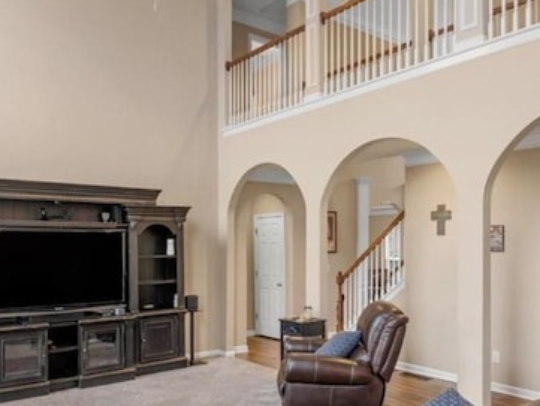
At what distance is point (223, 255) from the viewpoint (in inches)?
286

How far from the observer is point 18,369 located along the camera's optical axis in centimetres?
523

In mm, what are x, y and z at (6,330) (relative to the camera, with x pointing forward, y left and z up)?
(5167, 2500, -1226)

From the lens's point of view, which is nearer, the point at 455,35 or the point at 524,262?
the point at 455,35

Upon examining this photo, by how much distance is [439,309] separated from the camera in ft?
19.3

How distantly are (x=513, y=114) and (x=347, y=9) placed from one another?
232 centimetres

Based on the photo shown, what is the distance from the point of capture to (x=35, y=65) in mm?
6111

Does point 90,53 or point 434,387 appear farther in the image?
point 90,53

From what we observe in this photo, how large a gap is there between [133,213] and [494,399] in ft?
14.2

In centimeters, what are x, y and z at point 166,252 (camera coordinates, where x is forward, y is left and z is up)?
(672, 128, -63)

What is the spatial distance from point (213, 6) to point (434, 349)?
538cm

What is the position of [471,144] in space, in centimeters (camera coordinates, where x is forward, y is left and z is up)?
(408, -159, 46)

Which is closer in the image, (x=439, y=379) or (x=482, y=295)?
(x=482, y=295)

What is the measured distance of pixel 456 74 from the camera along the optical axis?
4.25 metres

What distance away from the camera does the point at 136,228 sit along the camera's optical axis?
20.3 ft

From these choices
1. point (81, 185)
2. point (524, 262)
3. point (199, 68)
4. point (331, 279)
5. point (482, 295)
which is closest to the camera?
point (482, 295)

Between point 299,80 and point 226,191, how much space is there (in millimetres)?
1858

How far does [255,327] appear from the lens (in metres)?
8.87

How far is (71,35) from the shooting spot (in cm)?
637

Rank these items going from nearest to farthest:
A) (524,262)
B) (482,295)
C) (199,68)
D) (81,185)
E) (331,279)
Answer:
1. (482,295)
2. (524,262)
3. (81,185)
4. (199,68)
5. (331,279)

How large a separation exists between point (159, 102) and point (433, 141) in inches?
153

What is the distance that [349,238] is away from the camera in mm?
9288

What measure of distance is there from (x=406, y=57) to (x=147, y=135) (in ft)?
11.5
